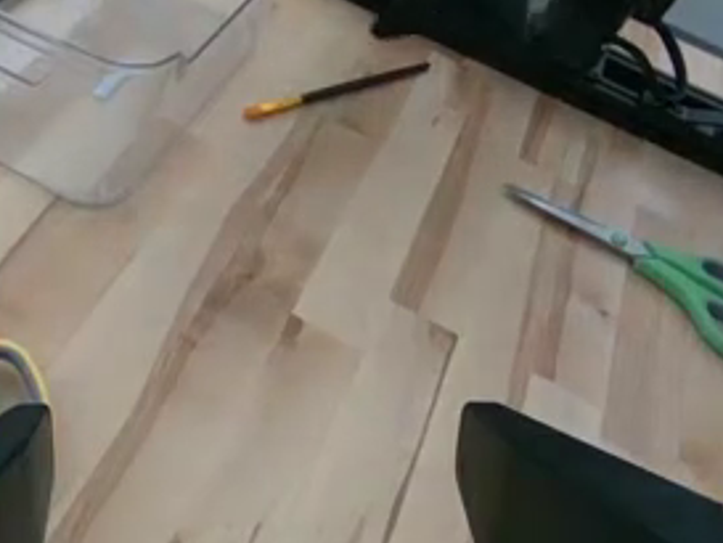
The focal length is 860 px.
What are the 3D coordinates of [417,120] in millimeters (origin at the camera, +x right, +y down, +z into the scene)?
(36, -105, 621)

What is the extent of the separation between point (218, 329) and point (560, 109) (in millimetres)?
367

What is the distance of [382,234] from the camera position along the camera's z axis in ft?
1.75

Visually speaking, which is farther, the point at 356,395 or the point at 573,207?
the point at 573,207

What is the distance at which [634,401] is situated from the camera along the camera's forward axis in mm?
516

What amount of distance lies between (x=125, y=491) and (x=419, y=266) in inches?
9.18

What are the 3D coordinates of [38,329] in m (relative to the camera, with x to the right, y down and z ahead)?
(-0.157, 0.028, 0.397)

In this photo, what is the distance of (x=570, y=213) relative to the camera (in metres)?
0.60

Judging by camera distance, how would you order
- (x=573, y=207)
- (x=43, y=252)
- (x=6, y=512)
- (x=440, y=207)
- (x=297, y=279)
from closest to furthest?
(x=6, y=512) < (x=43, y=252) < (x=297, y=279) < (x=440, y=207) < (x=573, y=207)

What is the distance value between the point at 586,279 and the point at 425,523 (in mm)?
223

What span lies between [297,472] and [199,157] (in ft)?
0.69

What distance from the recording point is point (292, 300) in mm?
470

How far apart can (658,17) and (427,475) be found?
401mm

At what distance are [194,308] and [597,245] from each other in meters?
0.28

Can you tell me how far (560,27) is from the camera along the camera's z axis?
0.68 meters

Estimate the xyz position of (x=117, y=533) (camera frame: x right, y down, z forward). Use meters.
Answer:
(-0.102, 0.111, 0.348)

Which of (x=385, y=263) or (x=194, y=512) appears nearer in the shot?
(x=194, y=512)

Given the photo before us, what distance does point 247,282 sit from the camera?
18.40 inches

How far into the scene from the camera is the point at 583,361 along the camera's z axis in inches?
20.57

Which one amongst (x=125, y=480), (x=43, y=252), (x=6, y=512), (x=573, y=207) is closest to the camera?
(x=6, y=512)

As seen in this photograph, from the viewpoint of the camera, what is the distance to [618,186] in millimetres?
651

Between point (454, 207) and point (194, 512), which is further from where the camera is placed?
point (454, 207)

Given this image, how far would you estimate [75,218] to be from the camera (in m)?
0.45
